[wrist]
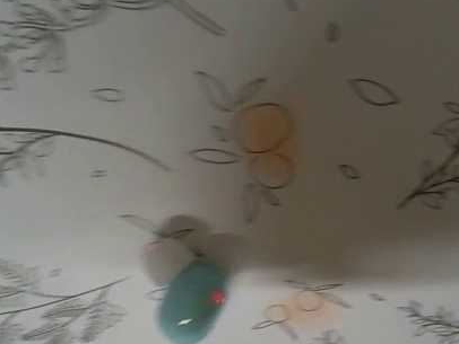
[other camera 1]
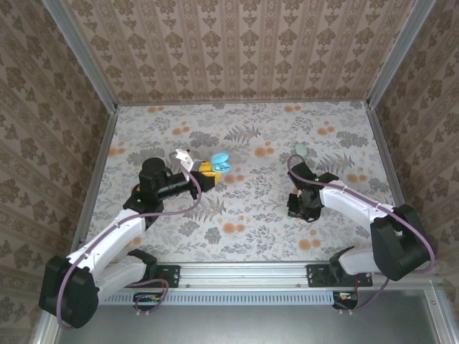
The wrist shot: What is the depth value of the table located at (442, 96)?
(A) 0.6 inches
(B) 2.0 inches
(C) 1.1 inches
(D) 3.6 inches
D
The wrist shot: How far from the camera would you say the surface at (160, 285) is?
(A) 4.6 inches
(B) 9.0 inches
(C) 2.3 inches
A
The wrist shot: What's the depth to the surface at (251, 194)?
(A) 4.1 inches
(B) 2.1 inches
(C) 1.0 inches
A
